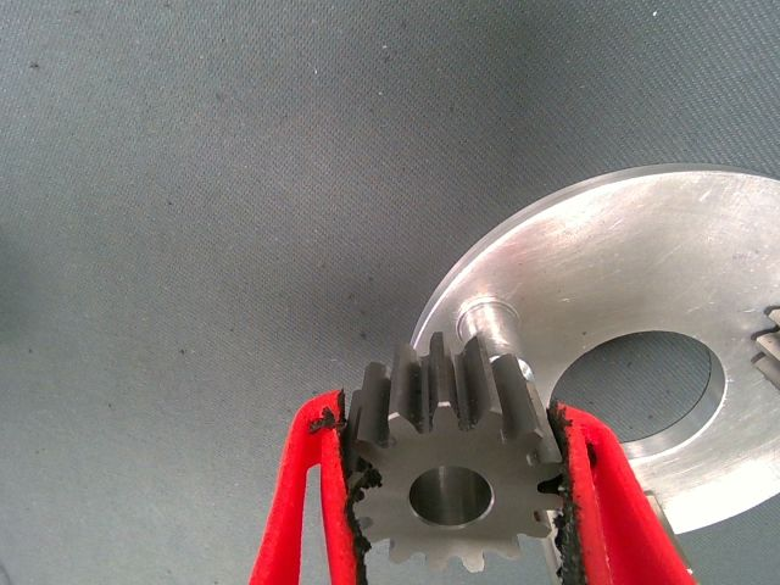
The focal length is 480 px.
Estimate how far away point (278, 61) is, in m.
0.108
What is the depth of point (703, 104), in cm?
11.0
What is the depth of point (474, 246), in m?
0.128
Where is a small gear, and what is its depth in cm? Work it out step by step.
Position in the image: (453, 432)
Edge pixels: (346, 452), (558, 452)
Span in pixels = 558 - 346 = 212 px
True span: about 3.6 cm
Distance = focal length * true span / span in pixels = 480 * 3.6 / 212 = 8.2 cm
